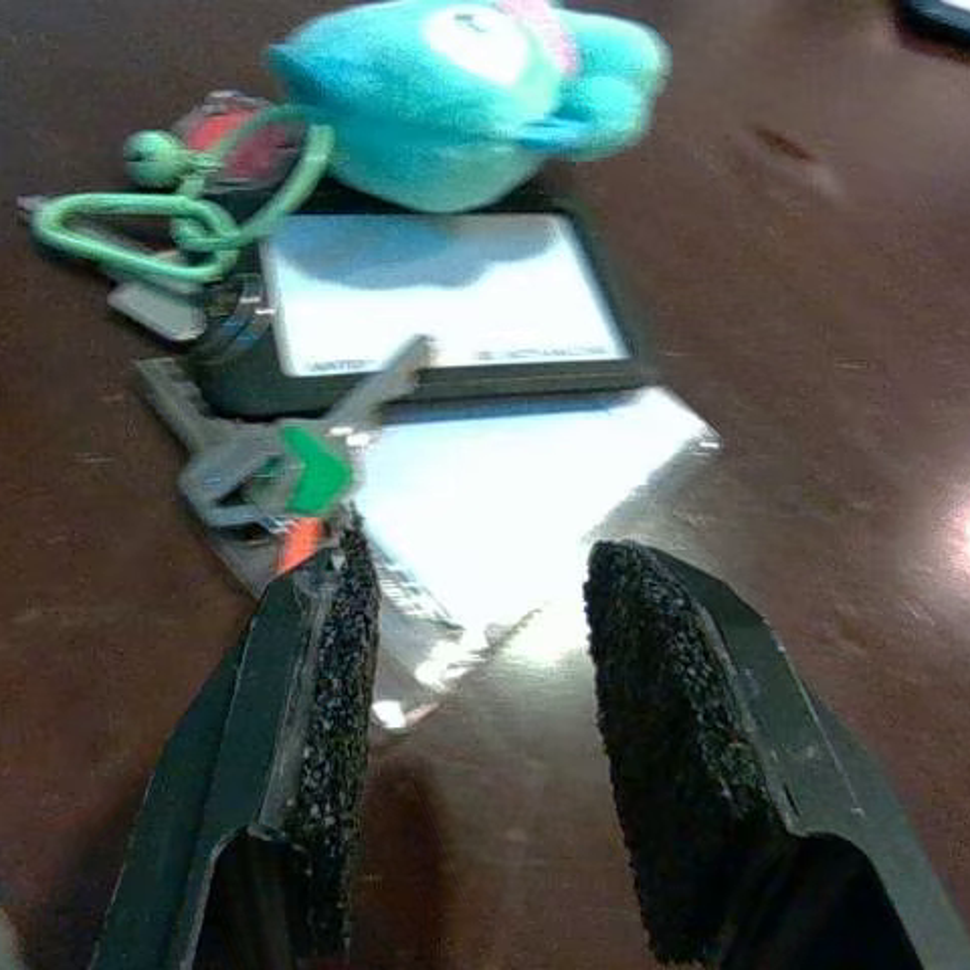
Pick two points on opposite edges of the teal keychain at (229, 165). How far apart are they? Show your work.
True size ≈ 5.7 cm
Edge pixels: (101, 264), (301, 111)
Size in pixels = √((301 - 101)² + (264 - 111)²) = 252 px
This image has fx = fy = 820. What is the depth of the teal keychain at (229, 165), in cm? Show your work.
Distance = focal length · true size / size in pixels = 820 · 5.7 / 252 = 18.5 cm
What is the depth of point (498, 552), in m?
0.16
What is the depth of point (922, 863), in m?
0.06
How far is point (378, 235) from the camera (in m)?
0.20
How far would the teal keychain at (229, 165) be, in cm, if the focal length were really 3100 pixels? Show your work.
Distance = focal length · true size / size in pixels = 3100 · 5.7 / 252 = 70.1 cm
